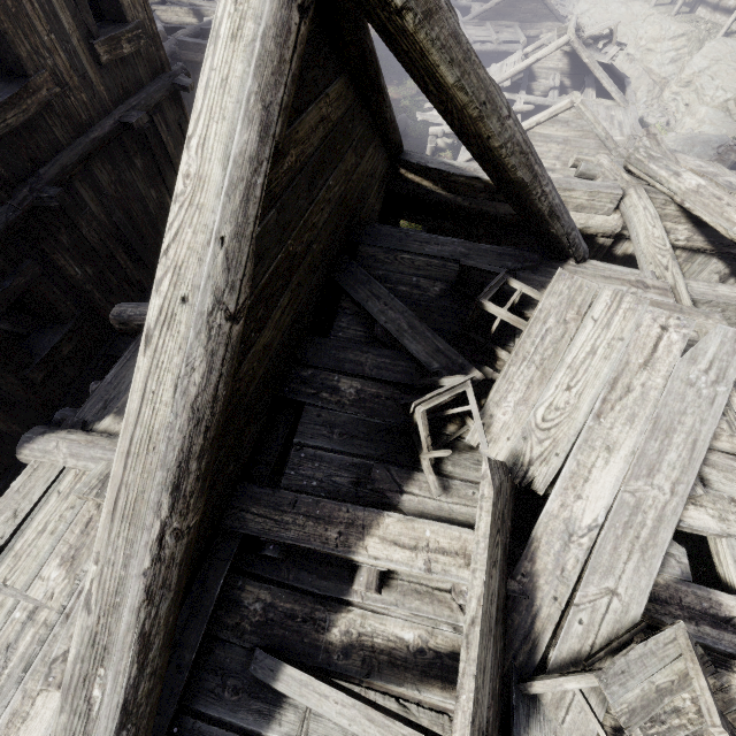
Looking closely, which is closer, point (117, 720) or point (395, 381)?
point (117, 720)

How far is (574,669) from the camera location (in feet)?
7.87

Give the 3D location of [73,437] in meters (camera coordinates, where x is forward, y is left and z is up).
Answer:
(3.62, 2.90, -0.68)

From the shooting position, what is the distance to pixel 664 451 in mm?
2633

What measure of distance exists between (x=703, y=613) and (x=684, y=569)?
0.28 m

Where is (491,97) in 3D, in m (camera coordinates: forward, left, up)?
(2.89, -0.97, 2.13)

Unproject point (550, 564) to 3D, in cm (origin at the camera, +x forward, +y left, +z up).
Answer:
(262, -130, -140)

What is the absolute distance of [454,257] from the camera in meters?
4.69

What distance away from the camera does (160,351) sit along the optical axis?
173cm

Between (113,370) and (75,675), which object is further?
(113,370)

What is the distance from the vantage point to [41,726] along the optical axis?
2.40 metres

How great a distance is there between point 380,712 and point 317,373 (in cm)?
251

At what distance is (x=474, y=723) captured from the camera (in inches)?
74.9

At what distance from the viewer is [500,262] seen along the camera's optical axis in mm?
4668

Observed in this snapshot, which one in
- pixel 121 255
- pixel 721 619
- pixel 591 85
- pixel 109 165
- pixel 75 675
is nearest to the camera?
pixel 75 675

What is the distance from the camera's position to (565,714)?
2.34m

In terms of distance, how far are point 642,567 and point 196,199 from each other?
3474 mm

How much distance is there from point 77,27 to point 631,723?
9.77 m

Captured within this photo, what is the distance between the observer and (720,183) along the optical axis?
21.5 feet

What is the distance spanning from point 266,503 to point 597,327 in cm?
308

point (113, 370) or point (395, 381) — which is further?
point (113, 370)

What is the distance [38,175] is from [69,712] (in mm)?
6653

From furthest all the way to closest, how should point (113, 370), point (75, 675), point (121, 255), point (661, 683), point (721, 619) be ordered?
point (121, 255) > point (113, 370) > point (721, 619) > point (661, 683) > point (75, 675)
